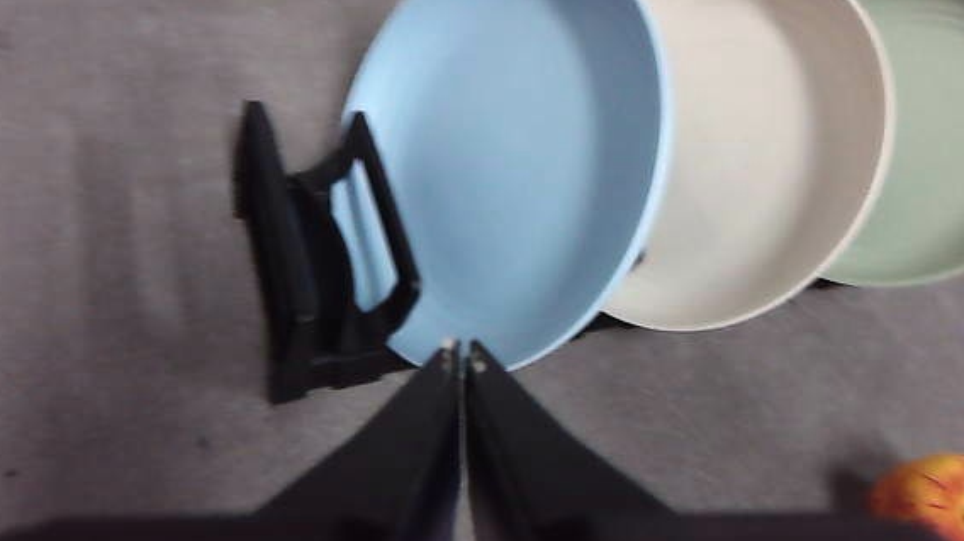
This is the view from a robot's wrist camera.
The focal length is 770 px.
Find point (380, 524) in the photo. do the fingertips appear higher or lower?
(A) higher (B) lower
(A)
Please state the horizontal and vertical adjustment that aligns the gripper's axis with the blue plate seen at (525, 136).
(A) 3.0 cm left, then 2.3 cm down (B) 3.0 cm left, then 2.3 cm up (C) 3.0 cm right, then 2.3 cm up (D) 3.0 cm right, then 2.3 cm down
(D)
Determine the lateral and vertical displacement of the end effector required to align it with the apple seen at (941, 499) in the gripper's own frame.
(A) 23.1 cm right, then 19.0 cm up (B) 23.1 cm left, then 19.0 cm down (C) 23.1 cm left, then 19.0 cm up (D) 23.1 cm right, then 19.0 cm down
(D)
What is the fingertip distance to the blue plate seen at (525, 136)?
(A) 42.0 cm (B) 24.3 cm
(B)
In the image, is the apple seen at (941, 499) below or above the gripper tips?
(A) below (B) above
(A)
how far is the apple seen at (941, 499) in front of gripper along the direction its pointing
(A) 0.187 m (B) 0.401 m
(A)
